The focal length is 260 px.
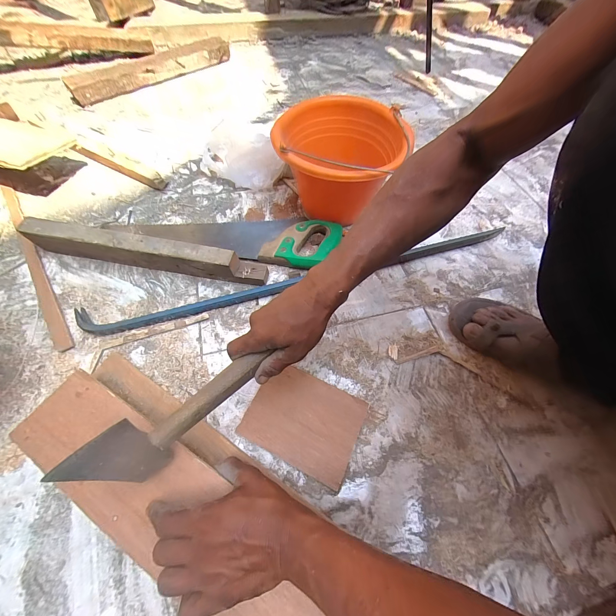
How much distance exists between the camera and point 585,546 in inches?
12.73

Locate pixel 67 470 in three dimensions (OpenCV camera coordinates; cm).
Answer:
(-19.4, 13.1, 21.3)

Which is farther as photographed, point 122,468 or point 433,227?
point 433,227

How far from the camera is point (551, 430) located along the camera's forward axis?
38.6 centimetres

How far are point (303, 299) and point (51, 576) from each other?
0.42 meters

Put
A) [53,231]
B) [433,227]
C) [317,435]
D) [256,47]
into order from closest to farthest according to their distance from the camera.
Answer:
[433,227] < [317,435] < [53,231] < [256,47]

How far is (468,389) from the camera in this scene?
41.4cm

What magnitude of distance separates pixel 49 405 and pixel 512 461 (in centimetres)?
62.0

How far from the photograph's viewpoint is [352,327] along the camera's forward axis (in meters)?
0.46

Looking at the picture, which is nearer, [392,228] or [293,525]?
[293,525]

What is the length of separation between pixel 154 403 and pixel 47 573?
0.649ft

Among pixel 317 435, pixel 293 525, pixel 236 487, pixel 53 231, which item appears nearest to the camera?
pixel 293 525

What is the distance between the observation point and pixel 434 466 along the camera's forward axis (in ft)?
1.19

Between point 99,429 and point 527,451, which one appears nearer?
point 99,429

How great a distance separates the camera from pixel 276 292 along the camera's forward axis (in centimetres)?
48.4

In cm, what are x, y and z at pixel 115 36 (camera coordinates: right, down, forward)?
(-70.2, -98.8, 96.2)

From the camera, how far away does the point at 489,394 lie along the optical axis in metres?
0.41

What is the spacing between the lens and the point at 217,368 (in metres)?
0.42

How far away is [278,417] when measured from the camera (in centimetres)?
37.7

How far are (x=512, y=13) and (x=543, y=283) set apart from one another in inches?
60.99

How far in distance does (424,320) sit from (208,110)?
903 millimetres

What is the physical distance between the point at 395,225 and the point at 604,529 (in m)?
0.46

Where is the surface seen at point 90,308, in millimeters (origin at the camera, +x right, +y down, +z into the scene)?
(-388, 0, 470)
